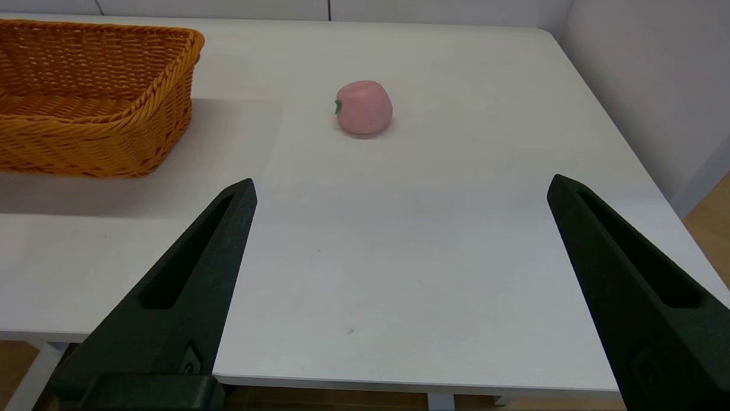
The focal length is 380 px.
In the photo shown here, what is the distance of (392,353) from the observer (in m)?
0.248

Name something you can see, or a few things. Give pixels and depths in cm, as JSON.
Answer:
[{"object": "basket", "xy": [87, 96], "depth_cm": 45.2}]

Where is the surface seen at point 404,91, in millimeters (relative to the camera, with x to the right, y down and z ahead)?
(50, -145, 486)

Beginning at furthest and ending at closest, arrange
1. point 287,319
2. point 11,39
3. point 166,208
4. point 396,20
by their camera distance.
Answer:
point 396,20, point 11,39, point 166,208, point 287,319

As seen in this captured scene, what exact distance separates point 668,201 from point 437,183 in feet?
0.753

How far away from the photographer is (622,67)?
1.515 ft

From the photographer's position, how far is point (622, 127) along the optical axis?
45.1 centimetres

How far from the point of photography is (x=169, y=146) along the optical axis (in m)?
0.387

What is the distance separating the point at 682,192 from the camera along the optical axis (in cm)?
36.0

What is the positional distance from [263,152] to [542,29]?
520mm

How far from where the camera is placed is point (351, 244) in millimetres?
311

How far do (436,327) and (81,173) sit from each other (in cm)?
34.7

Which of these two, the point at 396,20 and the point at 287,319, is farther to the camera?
the point at 396,20

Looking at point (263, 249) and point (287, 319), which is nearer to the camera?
point (287, 319)

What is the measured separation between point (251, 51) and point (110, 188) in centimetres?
30.3

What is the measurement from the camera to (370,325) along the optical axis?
26.2cm

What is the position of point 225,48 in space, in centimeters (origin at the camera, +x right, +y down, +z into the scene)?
(-20.7, -23.3, 56.5)

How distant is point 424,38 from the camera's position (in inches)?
23.66
